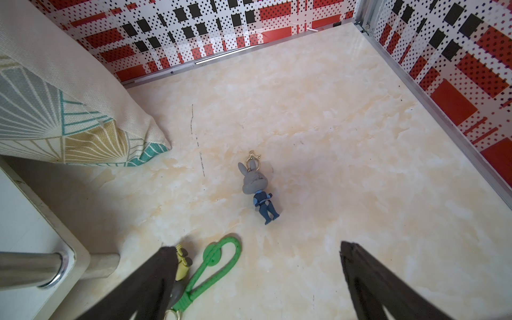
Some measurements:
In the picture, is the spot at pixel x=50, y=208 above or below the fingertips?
In the picture, the spot at pixel x=50, y=208 is above the fingertips.
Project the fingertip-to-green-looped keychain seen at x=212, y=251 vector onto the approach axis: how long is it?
8.6 centimetres or so.
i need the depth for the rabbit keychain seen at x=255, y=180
It's roughly 22.8 centimetres from the lens.
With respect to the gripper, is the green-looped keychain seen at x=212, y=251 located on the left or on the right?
That's left.
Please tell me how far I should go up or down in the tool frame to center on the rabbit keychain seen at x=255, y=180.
Move the gripper 3.8 centimetres down.
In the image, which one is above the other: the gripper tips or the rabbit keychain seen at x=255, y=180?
In the image, the rabbit keychain seen at x=255, y=180 is above the gripper tips.
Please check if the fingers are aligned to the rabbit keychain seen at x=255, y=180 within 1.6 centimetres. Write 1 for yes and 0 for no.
0
